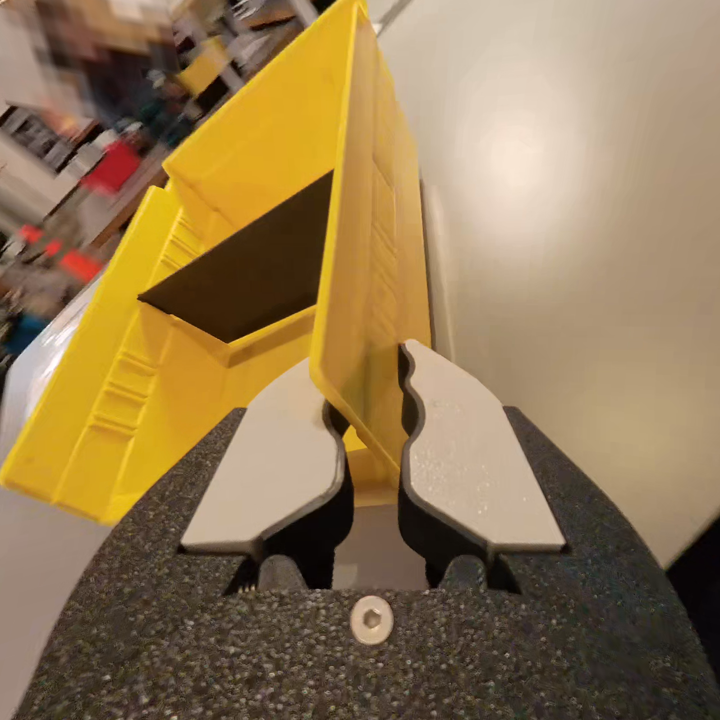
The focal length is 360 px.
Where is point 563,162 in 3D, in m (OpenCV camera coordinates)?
(0.132, -0.127, 0.234)

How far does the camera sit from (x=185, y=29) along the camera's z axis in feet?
1.699

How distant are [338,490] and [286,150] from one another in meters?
0.314

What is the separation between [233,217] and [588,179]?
0.292m

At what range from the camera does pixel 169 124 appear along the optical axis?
1.510m

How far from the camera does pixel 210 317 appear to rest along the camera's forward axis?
28.3 centimetres

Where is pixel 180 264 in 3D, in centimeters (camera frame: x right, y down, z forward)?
(-14.4, -7.6, 30.4)

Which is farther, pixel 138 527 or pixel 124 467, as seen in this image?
pixel 124 467

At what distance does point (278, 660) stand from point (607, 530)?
0.190 feet

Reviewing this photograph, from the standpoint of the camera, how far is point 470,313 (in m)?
0.215

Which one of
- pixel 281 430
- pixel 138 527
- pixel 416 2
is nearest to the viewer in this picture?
pixel 138 527

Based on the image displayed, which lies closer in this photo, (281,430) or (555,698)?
(555,698)

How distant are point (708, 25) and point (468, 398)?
0.318 metres

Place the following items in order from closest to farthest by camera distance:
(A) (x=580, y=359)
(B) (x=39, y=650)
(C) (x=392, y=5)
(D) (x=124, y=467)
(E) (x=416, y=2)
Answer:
(A) (x=580, y=359) < (D) (x=124, y=467) < (B) (x=39, y=650) < (E) (x=416, y=2) < (C) (x=392, y=5)

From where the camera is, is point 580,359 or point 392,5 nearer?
point 580,359

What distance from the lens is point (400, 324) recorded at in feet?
0.503

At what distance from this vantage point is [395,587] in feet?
0.533

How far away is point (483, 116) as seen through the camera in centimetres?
30.2

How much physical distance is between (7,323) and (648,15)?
4.287 meters

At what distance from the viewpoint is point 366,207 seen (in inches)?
5.89

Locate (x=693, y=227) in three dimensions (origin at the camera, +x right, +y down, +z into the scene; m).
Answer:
(0.163, -0.064, 0.172)

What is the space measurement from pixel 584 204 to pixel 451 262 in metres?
0.081

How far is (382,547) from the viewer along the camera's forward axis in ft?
0.573
